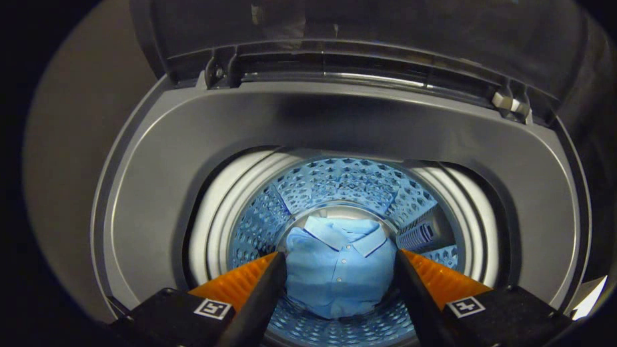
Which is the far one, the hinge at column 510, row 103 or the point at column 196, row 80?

the point at column 196, row 80

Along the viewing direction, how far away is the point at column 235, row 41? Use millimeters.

The depth is 129 millimeters.

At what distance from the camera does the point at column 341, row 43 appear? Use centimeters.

Its depth is about 12.3 centimeters.

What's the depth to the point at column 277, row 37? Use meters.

0.125 meters, roughly.

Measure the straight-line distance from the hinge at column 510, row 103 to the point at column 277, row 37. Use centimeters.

roughly 18.9 centimeters

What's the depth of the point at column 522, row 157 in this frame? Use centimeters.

I'd estimate 11.7 centimeters.

